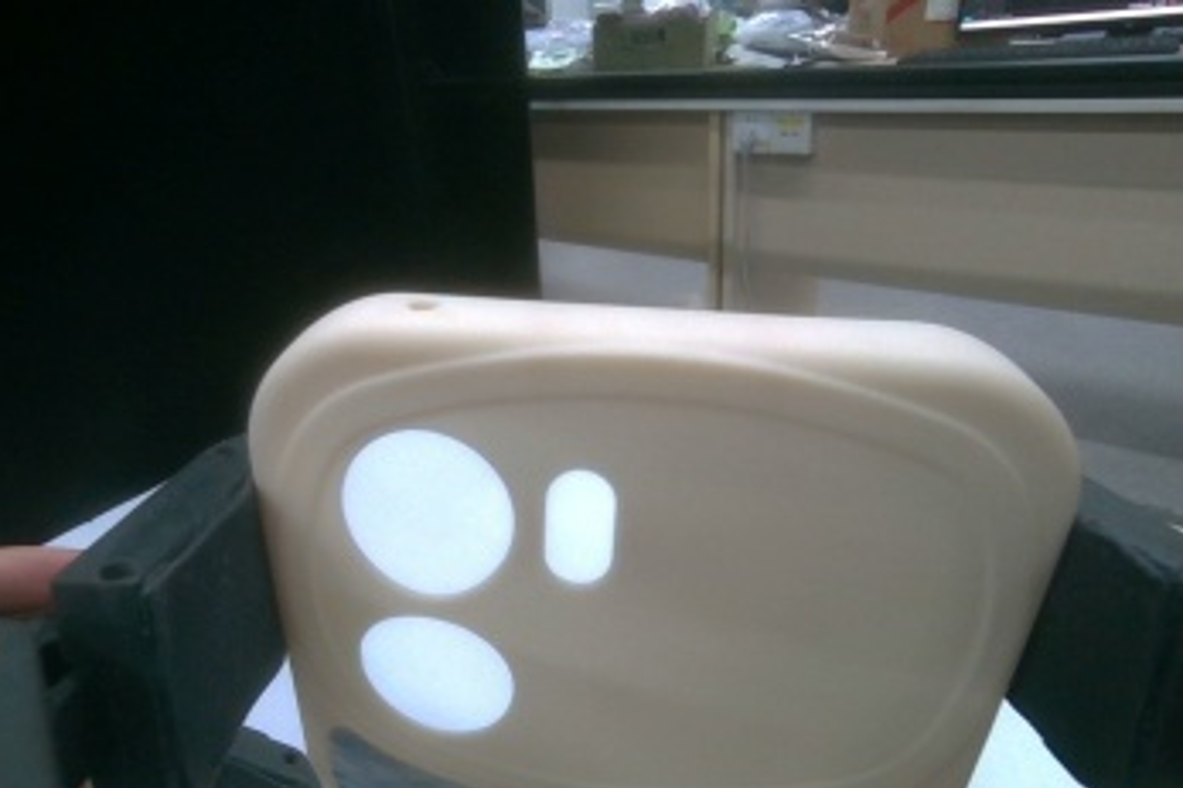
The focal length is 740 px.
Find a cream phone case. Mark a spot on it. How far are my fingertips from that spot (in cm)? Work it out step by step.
Where the fingertips would meet: at (603, 453), depth ≈ 11.2 cm
Cream phone case: at (663, 537), depth ≈ 7.4 cm
Ahead = object depth − fingertip depth = 7.4 − 11.2 = -3.8 cm
Right of the fingertips ≈ 0.3 cm
Down from the fingertips ≈ 0.6 cm
Straight-line distance = √(ahead² + right² + down²) = √((-3.8)² + 0.3² + 0.6²) = 3.9 cm
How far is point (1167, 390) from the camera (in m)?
1.710
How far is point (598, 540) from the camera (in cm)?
7.5
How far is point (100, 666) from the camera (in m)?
0.066
